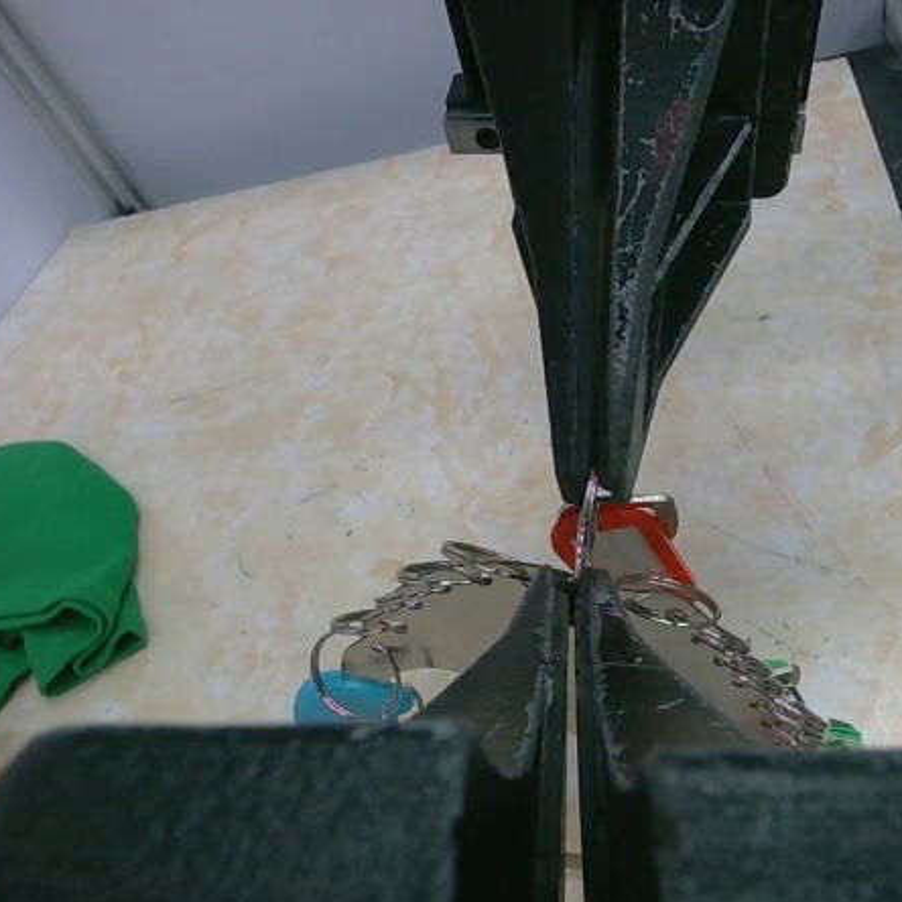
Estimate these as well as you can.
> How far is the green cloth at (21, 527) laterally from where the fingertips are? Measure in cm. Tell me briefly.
Should be 30.6cm to the left.
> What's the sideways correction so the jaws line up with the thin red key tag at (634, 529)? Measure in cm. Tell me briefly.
Something like 1.2cm to the right.
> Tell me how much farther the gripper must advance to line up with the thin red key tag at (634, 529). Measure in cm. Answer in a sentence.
The thin red key tag at (634, 529) is 1.4cm ahead.
